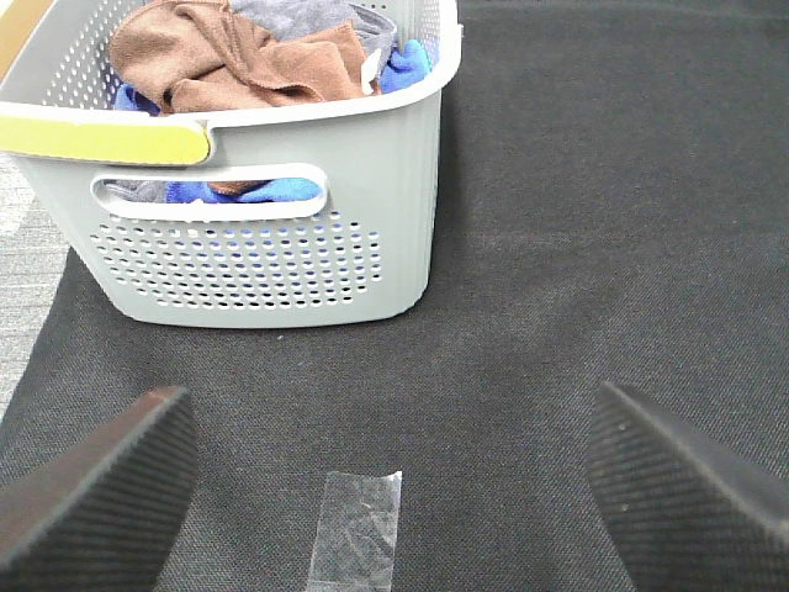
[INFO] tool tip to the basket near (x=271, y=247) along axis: 23.7 centimeters
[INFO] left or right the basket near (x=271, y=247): Left
